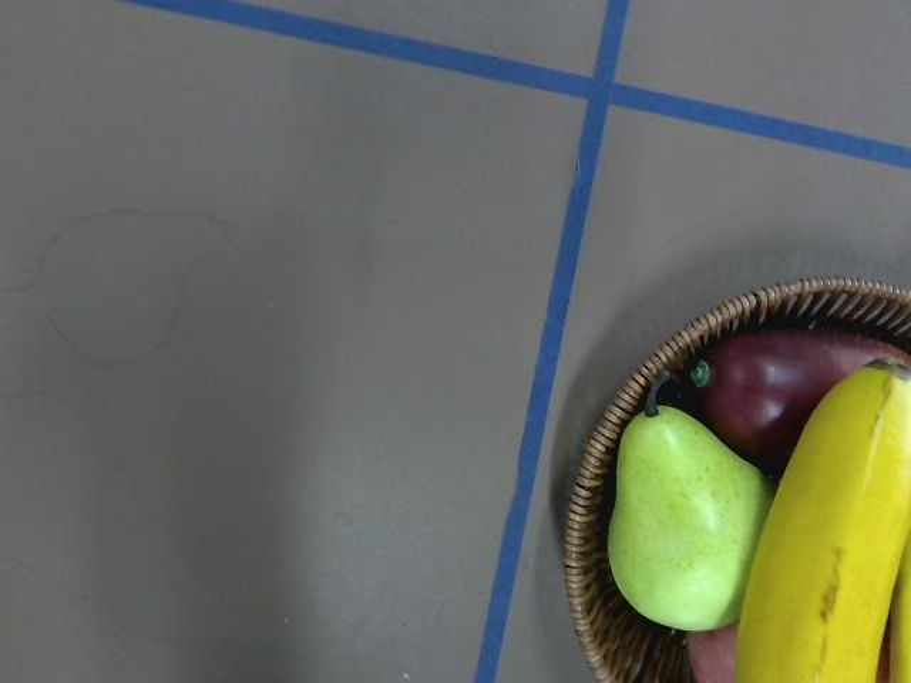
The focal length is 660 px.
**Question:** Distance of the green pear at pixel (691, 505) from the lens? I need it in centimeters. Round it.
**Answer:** Close to 25 cm.

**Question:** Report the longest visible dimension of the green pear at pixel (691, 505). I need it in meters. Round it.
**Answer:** Estimated 0.08 m.

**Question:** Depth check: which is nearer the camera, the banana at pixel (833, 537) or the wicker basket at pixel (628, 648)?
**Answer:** The banana.

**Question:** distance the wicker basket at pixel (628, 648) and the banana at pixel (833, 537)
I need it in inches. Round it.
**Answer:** Around 5 in, point to point.

